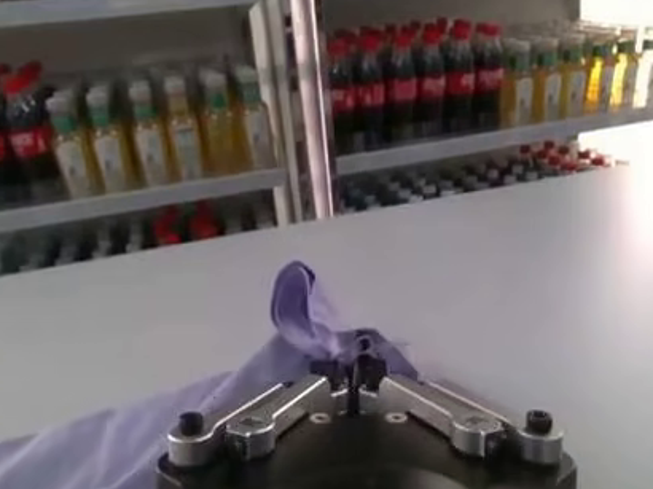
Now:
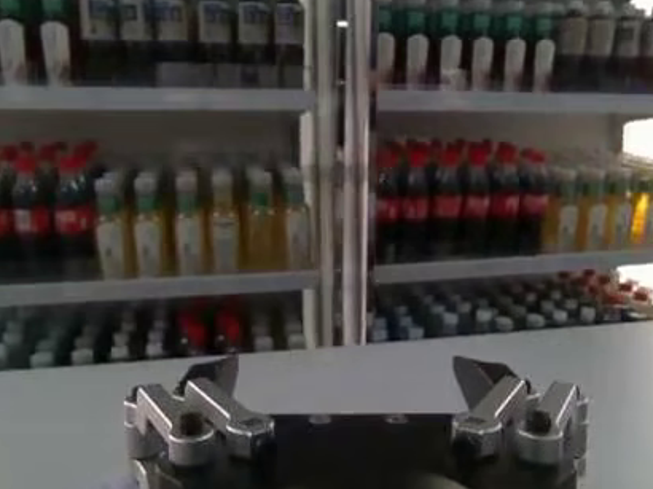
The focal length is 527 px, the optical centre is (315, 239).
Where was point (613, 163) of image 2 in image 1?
[569, 30]
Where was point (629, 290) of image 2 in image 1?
[588, 157]
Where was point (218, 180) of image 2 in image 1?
[172, 87]
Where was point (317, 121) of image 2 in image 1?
[267, 14]
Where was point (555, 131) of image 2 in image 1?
[511, 4]
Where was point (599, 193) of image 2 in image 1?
[554, 62]
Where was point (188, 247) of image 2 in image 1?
[151, 158]
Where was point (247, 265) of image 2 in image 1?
[212, 169]
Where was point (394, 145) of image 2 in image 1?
[347, 34]
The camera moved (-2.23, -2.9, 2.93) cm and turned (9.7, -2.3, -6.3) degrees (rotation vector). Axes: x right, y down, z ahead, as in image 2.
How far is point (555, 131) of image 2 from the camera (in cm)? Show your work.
In image 1: (511, 4)
Lens distortion: small
With the camera's turn undone = (511, 4) rotated by (-9.7, 2.3, 6.3) degrees = (543, 124)
Disparity in x = 543 - 555 = -12 px
Pixels from centre = 543 - 315 = 228 px
Depth = (focal length * move right - pixels from centre * move ahead) / disparity = (527 * (-2.23) - 228 * 2.93) / (-12) = (-1175.21 - 668.04) / (-12) = -1843.25 / (-12) = 153.6 cm
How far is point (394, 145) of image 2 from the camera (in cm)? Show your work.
In image 1: (347, 34)
Lens distortion: small
With the camera's turn undone = (347, 34) rotated by (-9.7, 2.3, 6.3) degrees = (383, 136)
Disparity in x = 383 - 394 = -11 px
Pixels from centre = 383 - 315 = 68 px
Depth = (focal length * move right - pixels from centre * move ahead) / disparity = (527 * (-2.23) - 68 * 2.93) / (-11) = (-1175.21 - 199.24) / (-11) = -1374.45 / (-11) = 125.0 cm
